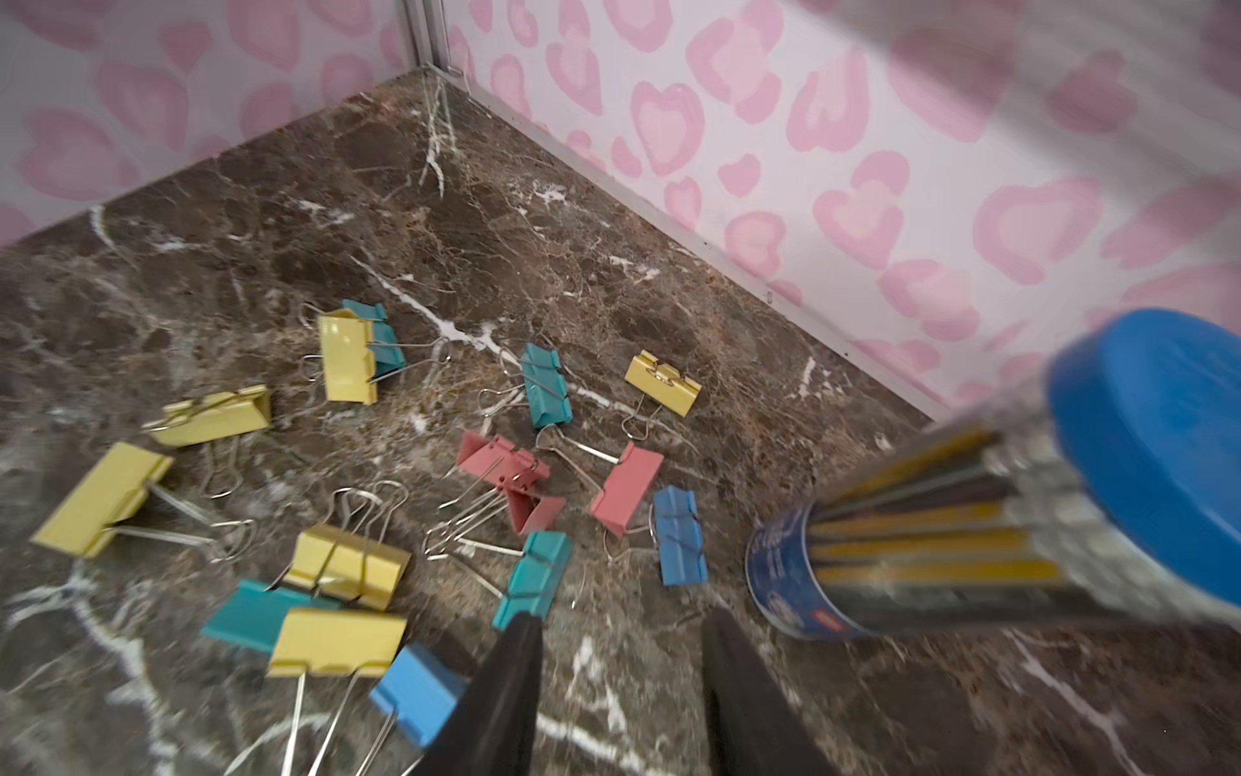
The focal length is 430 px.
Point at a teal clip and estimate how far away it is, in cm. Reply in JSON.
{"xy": [534, 578], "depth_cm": 23.4}
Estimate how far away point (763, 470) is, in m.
0.30
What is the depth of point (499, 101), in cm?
47.0
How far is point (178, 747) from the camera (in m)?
0.20
